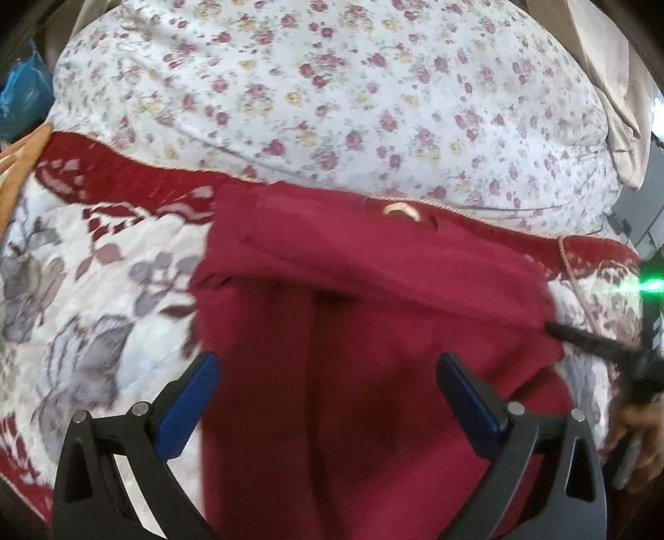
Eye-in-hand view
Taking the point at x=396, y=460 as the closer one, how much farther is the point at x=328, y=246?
By about 0.073m.

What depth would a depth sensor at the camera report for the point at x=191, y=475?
0.101m.

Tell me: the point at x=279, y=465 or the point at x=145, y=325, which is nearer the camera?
The point at x=279, y=465 is closer to the camera.

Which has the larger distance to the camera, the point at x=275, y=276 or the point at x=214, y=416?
The point at x=275, y=276, by depth.

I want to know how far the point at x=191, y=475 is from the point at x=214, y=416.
Around 0.046m, point to point.

